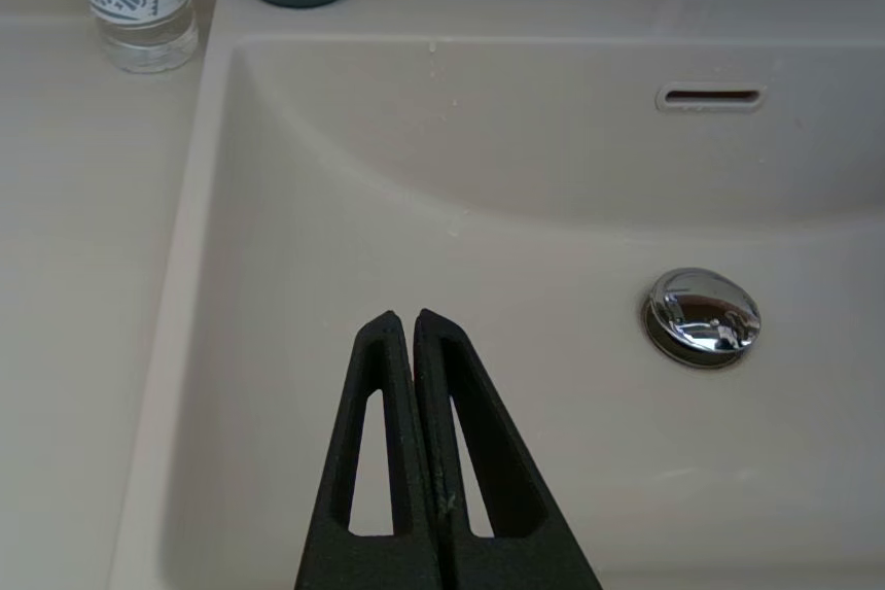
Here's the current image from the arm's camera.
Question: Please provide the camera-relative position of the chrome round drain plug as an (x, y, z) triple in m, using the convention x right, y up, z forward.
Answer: (0.226, 0.034, 0.434)

